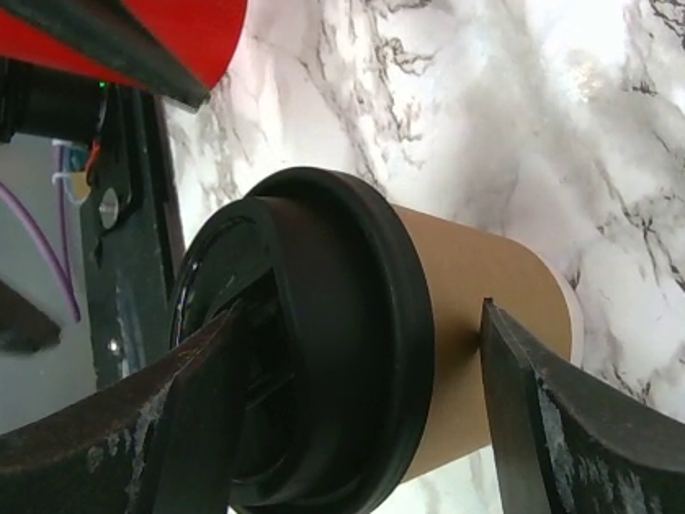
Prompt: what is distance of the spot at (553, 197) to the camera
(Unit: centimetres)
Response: 20.9 centimetres

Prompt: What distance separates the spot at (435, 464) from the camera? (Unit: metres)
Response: 0.154 metres

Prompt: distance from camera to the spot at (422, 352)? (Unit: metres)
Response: 0.131 metres

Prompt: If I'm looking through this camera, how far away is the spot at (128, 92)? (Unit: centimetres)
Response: 47.4 centimetres

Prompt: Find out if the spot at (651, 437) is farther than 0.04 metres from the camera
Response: yes

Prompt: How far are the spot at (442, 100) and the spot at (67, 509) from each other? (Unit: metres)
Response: 0.212 metres

